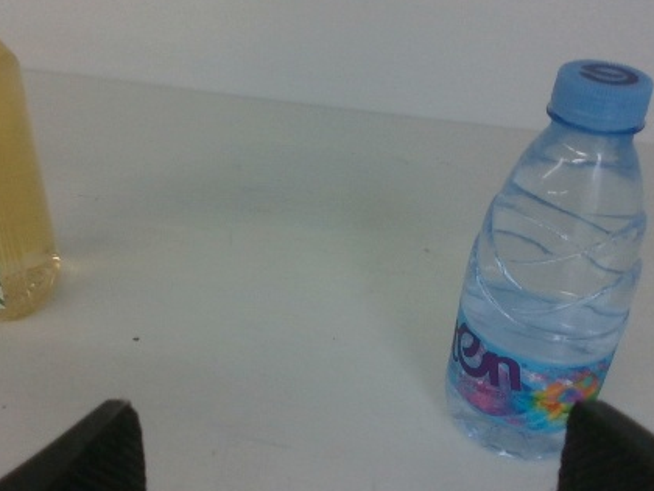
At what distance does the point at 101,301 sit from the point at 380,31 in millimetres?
344

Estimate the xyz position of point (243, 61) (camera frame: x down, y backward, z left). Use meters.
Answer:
(-0.165, -0.637, 0.075)

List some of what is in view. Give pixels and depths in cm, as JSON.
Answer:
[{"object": "ribbed waist", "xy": [553, 275], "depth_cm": 24.7}]

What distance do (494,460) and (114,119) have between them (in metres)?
0.425

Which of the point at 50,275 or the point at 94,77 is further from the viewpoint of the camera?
the point at 94,77

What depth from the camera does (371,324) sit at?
377 mm

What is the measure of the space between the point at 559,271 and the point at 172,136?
393 mm

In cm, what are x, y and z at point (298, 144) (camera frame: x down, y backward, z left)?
(-8.1, -56.7, 2.3)

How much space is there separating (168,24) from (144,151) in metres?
0.158

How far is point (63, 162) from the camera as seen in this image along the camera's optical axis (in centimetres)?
51.7

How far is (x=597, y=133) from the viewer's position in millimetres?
222

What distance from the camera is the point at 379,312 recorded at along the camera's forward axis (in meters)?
0.387

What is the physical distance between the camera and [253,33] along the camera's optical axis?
622 millimetres

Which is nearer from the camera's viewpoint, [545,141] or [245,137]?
[545,141]

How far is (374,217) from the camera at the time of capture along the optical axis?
0.473 metres

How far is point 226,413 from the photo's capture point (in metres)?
0.319

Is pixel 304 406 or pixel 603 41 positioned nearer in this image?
pixel 304 406

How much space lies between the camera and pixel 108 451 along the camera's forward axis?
9.8 centimetres
